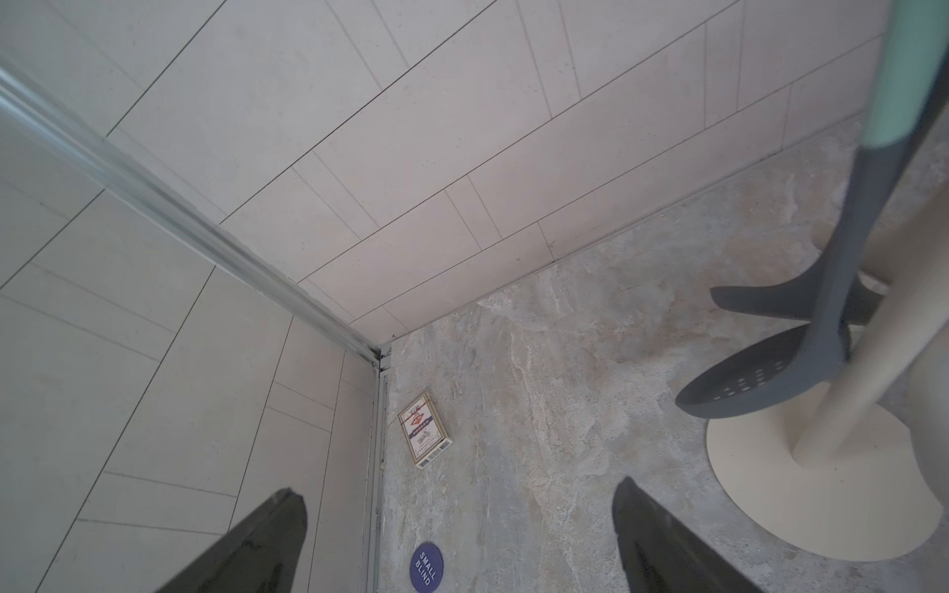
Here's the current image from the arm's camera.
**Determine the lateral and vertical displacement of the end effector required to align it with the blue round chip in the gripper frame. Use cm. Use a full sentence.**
Pointing the fingers straight at the blue round chip calls for a shift of 4.2 centimetres left and 34.9 centimetres down.

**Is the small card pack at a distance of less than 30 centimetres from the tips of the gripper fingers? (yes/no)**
No.

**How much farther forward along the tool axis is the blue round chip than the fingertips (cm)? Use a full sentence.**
The fingertips would draw level with the blue round chip after a forward move of 16.6 centimetres.

